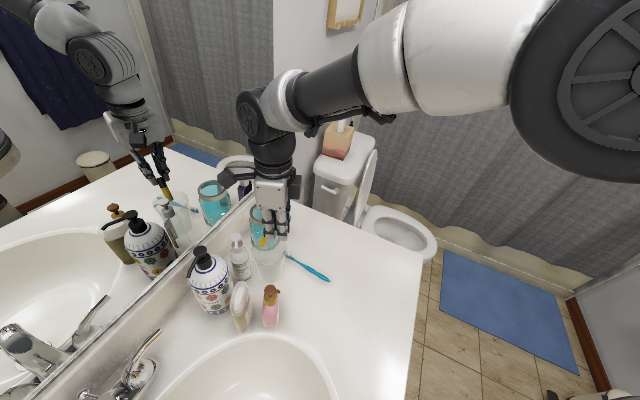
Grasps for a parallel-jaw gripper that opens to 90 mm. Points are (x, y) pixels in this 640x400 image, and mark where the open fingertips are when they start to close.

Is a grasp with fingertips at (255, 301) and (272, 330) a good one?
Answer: No

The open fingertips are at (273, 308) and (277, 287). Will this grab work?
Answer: Yes

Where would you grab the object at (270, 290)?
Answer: [[262, 284], [279, 309]]

